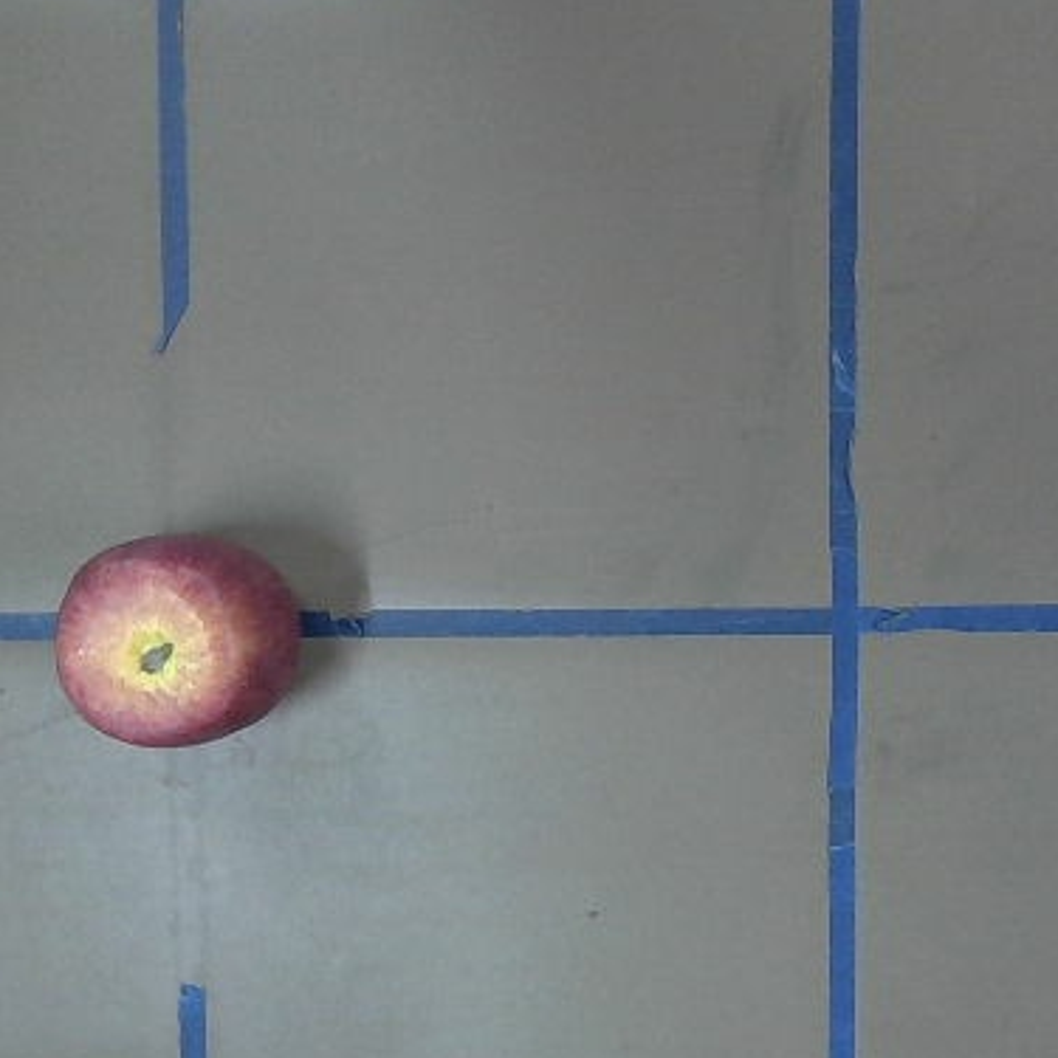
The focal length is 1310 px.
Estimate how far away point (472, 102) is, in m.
0.47
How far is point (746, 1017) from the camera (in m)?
0.49
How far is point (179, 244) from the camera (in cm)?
47.7
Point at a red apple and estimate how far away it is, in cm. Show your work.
Location: (176, 639)
Endpoints: (179, 537), (179, 746)
Size in the image = 746 - 537 = 209 px
Actual size ≈ 7.0 cm
Distance from the camera = focal length · actual size / size in the image = 1310 · 7.0 / 209 = 43.9 cm
